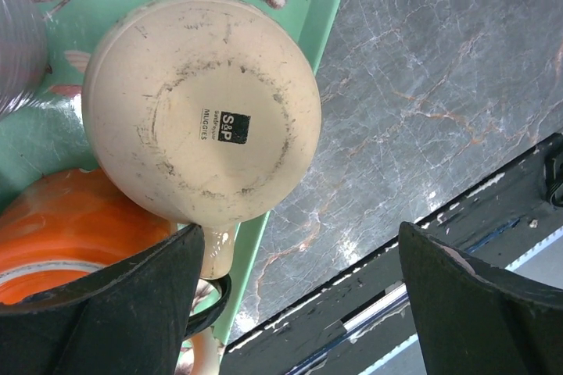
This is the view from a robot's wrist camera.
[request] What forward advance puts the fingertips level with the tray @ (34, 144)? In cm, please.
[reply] Estimated 4.9cm.
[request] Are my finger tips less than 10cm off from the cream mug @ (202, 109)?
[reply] Yes
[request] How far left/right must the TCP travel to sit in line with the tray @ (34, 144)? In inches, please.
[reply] That's 5.4in to the left.
